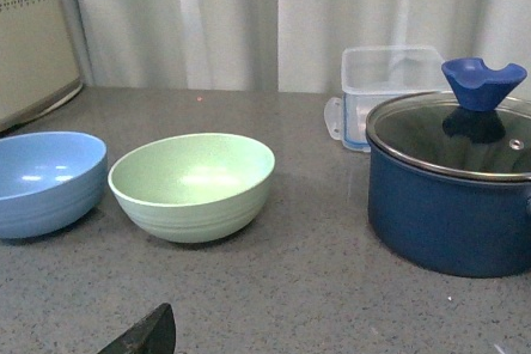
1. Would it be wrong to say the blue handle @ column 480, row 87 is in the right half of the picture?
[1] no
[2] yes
[1] no
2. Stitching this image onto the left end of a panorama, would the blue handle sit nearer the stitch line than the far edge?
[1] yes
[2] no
[1] yes
